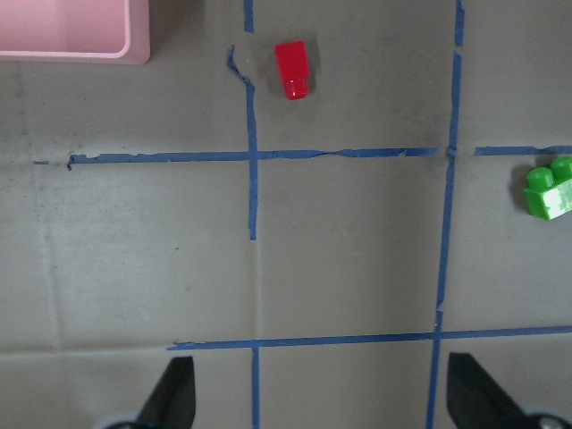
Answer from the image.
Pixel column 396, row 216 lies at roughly 0.512 m from the camera.
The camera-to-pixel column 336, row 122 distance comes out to 0.485 m.
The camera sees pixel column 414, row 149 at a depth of 0.496 m.
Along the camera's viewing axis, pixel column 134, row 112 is 0.469 m out.
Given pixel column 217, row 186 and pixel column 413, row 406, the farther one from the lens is pixel column 413, row 406.
